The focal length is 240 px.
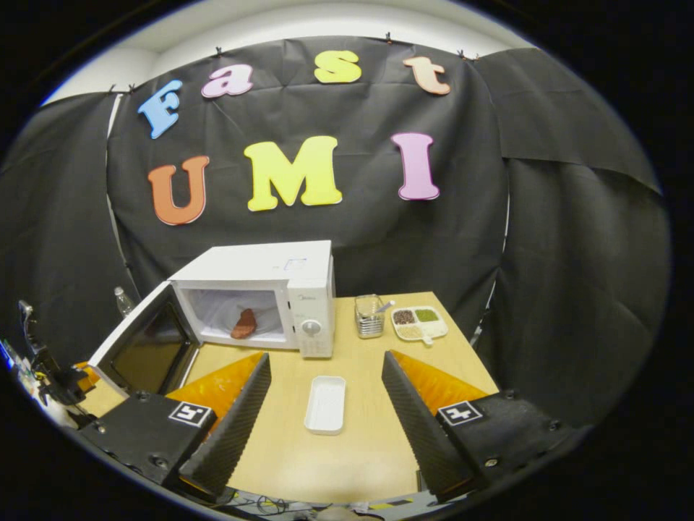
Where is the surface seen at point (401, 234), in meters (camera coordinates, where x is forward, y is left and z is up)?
(0.893, -0.217, 0.114)

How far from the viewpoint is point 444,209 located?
2.810 ft

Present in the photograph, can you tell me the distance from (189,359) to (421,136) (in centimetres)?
114.8

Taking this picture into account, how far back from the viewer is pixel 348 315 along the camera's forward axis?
2.435 ft

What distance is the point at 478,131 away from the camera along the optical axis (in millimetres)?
727

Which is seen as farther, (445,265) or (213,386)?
(445,265)

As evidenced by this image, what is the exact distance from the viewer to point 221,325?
1.963ft

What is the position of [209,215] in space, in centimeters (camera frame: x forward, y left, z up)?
(79.9, 54.8, 21.3)

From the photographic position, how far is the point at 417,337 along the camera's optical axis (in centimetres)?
59.6

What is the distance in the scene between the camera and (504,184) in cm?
80.0

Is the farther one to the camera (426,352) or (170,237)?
(170,237)

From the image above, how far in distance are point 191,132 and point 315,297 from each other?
915 mm

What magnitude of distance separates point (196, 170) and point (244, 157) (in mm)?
213

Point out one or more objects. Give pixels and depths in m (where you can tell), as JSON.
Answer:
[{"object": "wooden table", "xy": [353, 449]}, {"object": "metal utensil holder", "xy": [369, 316], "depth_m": 0.629}, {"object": "empty white tray", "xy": [325, 404], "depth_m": 0.385}, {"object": "white microwave", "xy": [259, 278], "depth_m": 0.475}, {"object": "divided dish", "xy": [419, 323], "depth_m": 0.657}]

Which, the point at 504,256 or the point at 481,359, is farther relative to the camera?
the point at 481,359

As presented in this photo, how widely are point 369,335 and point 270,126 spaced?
0.92 metres

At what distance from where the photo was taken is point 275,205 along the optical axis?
33.10 inches

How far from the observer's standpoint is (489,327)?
1062 mm
